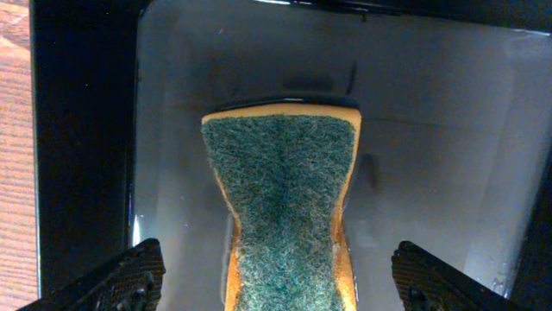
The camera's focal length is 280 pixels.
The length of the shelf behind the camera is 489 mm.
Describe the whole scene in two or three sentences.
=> A sponge with a rough dark green top and an orange-yellow edge lies in a shiny black tray, narrowing in the middle. Two dark gripper fingers come in from the bottom corners, one on each side of it. A strip of brownish wood-like surface shows along the left edge.
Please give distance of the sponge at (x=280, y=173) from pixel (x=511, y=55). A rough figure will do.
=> around 10 cm
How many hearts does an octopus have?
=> Three hearts
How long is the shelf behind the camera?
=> The shelf is 489 mm long.
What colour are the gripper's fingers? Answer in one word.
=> Black
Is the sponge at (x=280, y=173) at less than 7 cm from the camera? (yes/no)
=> no
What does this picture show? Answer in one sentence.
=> It shows a sponge with a dark green scouring side lying in a black tray, with the tips of a gripper reaching in from below.
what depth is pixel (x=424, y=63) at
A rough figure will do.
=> around 11 cm
